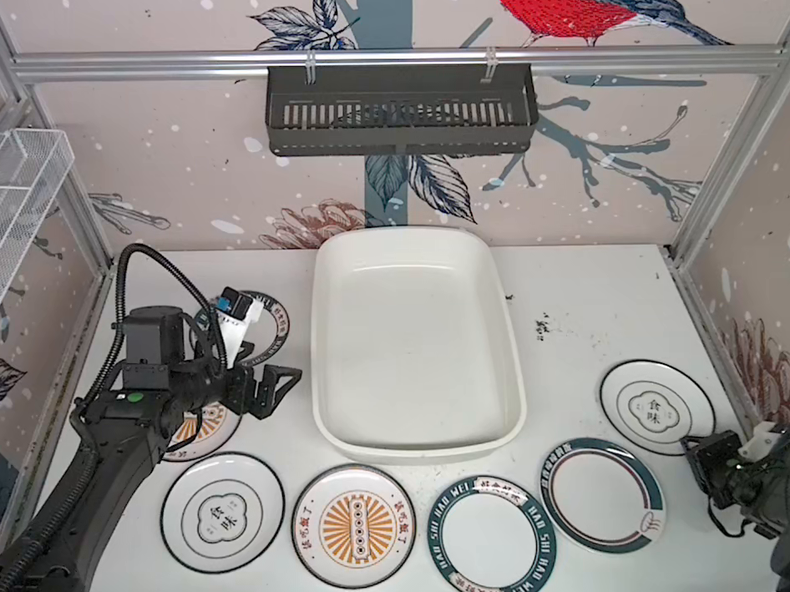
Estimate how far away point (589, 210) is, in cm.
120.7
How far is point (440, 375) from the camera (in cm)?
103.5
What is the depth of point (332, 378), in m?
1.03
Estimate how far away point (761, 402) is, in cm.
103.7
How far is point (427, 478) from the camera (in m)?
0.93
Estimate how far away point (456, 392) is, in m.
1.01
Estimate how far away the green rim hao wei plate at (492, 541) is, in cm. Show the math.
True size ≈ 18.2 cm
Edges: (427, 541), (556, 541)
Apparent size = 556 - 427 = 129 px
Focal length ≈ 610 px
Depth = focal length × true size / apparent size = 610 × 18.2 / 129 = 86.1 cm
